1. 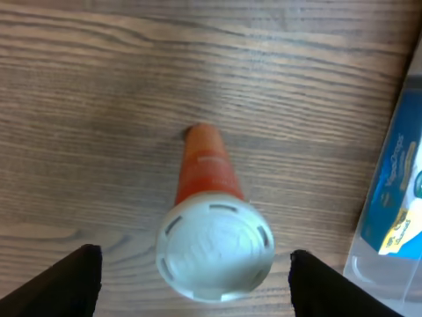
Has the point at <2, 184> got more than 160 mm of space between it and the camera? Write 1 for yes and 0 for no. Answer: 1
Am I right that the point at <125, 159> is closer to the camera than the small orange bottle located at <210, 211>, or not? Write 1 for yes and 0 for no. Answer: 0
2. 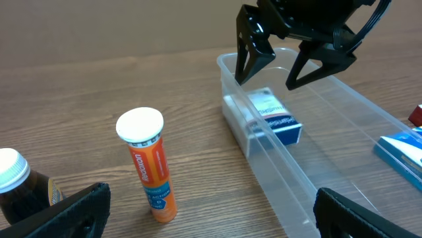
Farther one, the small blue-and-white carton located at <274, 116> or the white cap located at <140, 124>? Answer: the small blue-and-white carton
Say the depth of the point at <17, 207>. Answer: 164 mm
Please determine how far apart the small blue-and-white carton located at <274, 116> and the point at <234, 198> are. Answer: 121 mm
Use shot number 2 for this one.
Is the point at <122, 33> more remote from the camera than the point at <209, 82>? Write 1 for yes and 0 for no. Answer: 1
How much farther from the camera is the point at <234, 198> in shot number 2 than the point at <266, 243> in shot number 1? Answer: 174 mm
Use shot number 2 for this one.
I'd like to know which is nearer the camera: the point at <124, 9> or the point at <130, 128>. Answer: the point at <130, 128>
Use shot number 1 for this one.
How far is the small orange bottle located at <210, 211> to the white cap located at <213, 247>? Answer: 11 mm
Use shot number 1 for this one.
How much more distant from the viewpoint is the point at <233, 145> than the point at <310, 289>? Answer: 133 mm
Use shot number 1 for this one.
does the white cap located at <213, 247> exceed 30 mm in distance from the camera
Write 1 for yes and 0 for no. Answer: 1
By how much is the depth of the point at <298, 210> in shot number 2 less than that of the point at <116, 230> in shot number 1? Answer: 42 mm
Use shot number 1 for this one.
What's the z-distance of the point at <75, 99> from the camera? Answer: 198 mm
